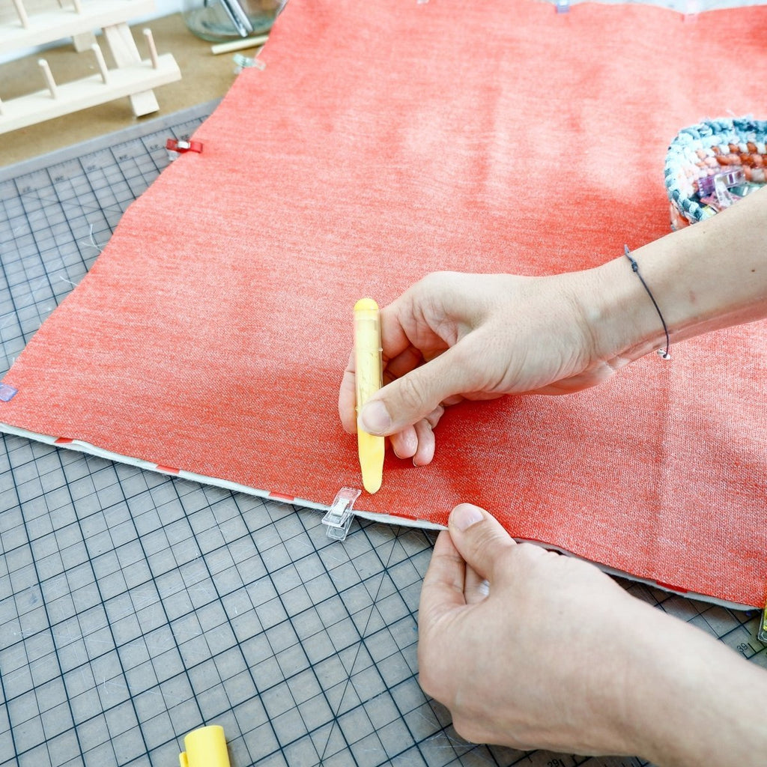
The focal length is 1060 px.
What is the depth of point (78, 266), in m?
0.637
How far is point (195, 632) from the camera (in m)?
0.492
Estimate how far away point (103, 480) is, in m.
0.541
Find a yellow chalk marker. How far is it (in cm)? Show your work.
Location: (368, 387)
Edge pixels: (365, 298), (371, 491)
Size in the image = √((371 − 365)² + (491 − 298)²) = 193 px
Actual size ≈ 9.5 cm
Distance = focal length × actual size / size in the image = 1060 × 9.5 / 193 = 52.2 cm
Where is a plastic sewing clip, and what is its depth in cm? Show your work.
Location: (341, 513)
Edge pixels: (332, 539), (350, 487)
Size in the image = √((350 − 332)² + (539 − 487)²) = 55 px
Actual size ≈ 2.7 cm
Distance = focal length × actual size / size in the image = 1060 × 2.7 / 55 = 52.0 cm
